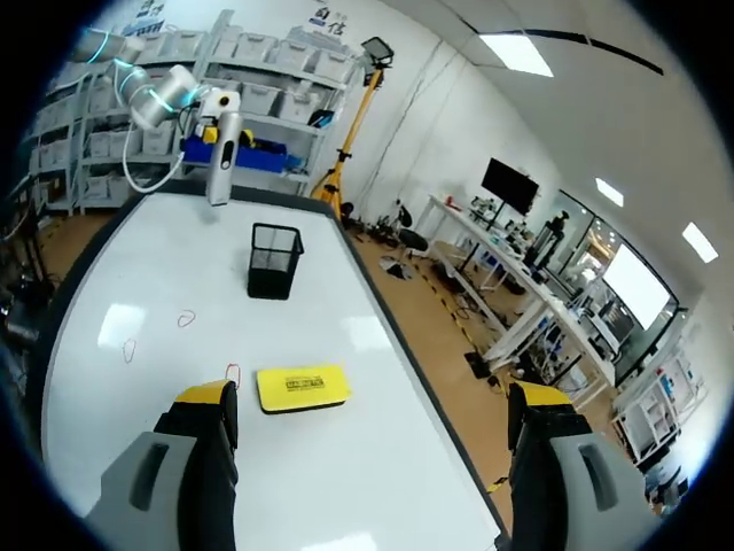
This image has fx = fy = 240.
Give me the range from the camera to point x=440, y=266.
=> 298.1 centimeters
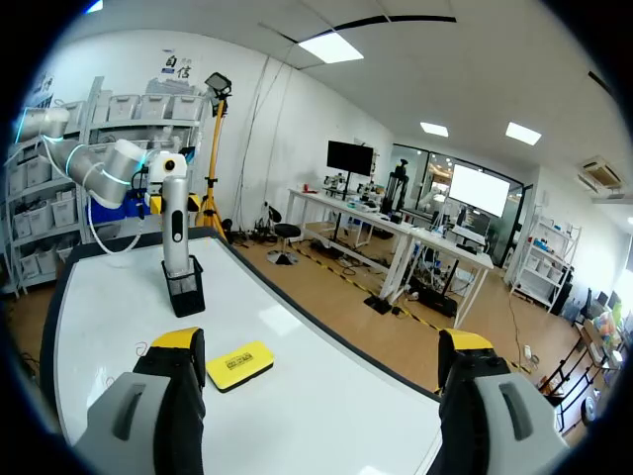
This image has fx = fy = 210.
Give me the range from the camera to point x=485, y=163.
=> 385.1 centimeters
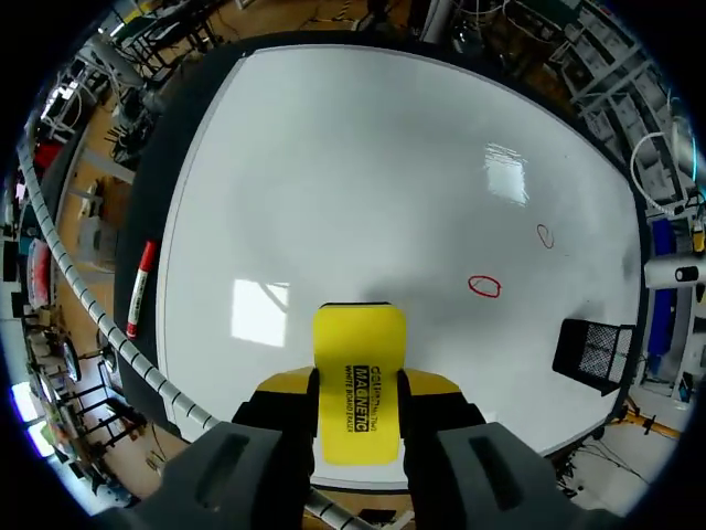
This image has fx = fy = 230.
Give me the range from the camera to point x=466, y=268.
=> 20.9 centimeters
